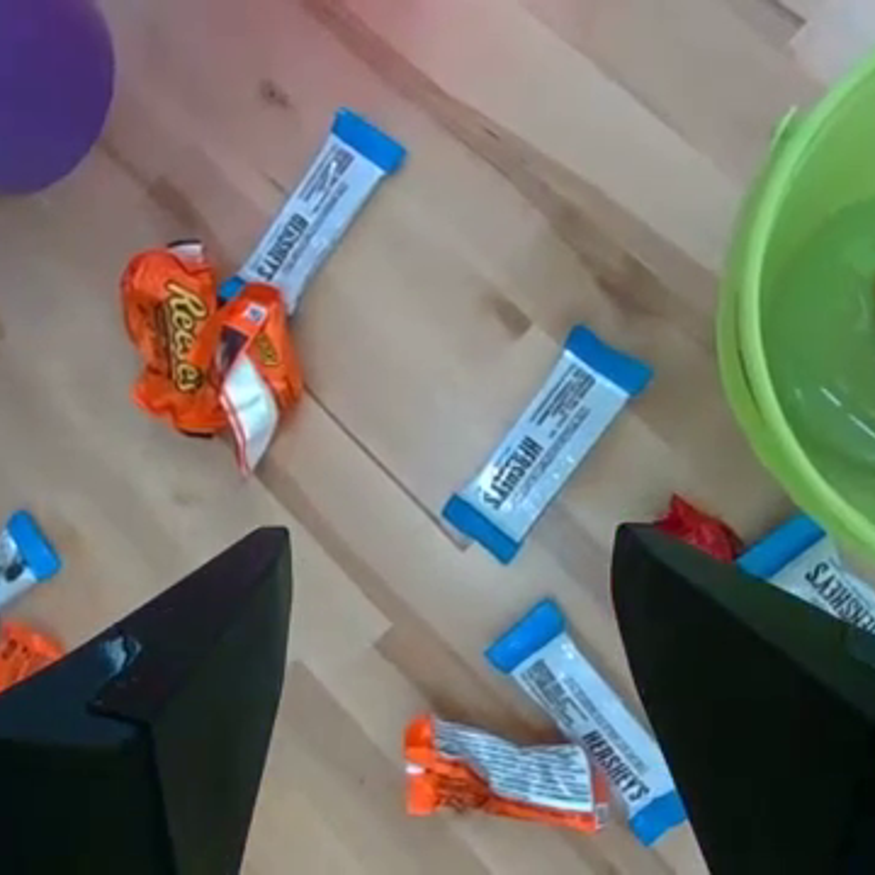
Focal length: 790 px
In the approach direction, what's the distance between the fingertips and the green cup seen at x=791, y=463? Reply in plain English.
0.075 metres from the fingertips.
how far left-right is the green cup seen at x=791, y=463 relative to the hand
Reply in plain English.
Around 0.082 metres right.
